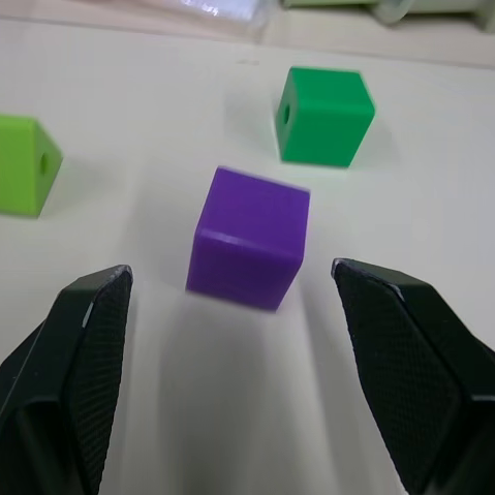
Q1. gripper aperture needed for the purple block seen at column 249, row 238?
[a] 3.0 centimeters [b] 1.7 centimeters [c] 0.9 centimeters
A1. a

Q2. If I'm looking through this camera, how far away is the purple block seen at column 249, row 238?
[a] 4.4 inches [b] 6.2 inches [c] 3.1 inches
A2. a

